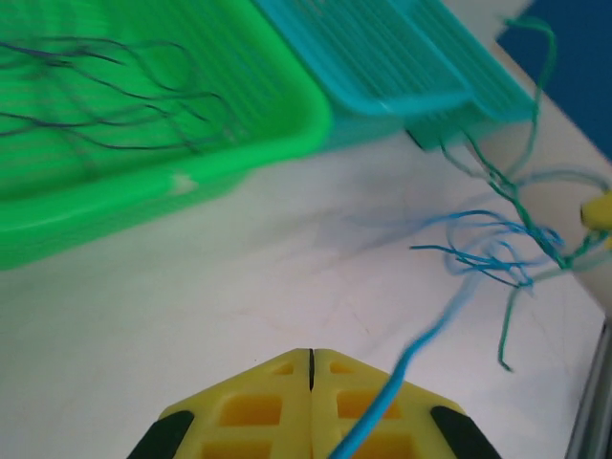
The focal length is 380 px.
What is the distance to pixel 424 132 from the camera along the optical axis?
522mm

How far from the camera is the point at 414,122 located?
524 millimetres

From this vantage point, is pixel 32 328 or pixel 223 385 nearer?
pixel 223 385

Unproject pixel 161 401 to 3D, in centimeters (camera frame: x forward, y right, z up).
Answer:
(19.9, -7.8, -9.2)

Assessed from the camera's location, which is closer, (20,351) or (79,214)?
(79,214)

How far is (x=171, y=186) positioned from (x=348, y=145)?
11.19 inches

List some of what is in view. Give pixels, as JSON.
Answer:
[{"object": "blue cable", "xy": [421, 344]}]

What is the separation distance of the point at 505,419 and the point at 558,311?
23.2cm

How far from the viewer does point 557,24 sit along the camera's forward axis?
0.58 meters

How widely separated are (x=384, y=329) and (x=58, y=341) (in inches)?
8.98

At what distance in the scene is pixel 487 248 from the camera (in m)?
0.48

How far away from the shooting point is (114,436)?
18.1cm

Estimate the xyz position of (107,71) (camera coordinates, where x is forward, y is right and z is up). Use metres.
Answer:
(0.301, -0.161, 0.128)

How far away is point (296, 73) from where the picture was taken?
270mm

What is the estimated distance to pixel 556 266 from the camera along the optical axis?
0.56 m

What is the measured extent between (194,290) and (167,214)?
59 millimetres

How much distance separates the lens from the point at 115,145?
26.5 cm

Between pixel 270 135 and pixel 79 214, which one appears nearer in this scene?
pixel 79 214
